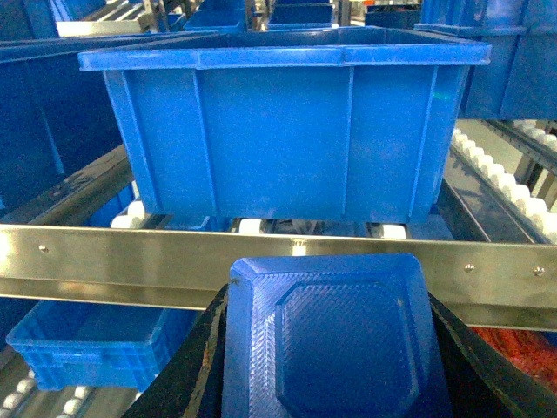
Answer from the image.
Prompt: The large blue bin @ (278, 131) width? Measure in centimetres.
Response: 16.4 cm

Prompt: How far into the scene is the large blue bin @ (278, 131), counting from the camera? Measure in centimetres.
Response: 32.3 cm

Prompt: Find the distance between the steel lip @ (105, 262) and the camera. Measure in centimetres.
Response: 36.2 cm

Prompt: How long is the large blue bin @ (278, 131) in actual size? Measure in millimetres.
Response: 308 mm

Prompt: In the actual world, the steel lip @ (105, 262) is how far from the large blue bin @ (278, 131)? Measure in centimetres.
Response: 22.3 cm

